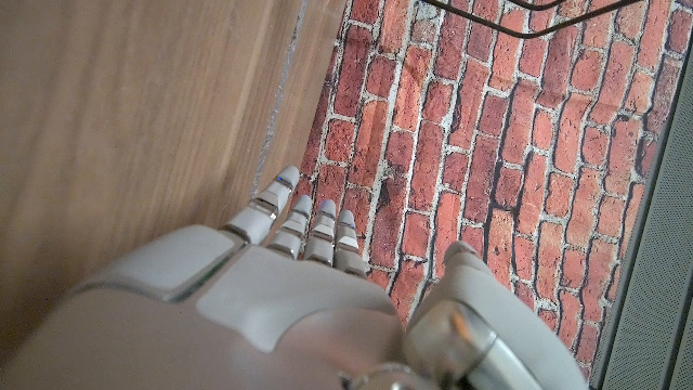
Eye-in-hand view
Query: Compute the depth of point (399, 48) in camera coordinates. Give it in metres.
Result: ~0.529 m
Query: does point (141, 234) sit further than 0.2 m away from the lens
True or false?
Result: False
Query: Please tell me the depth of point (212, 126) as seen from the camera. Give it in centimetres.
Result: ~15.3 cm
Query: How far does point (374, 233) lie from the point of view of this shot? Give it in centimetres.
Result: ~50.8 cm
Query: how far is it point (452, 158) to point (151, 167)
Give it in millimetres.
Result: ~546 mm
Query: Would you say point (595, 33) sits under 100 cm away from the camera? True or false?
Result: True
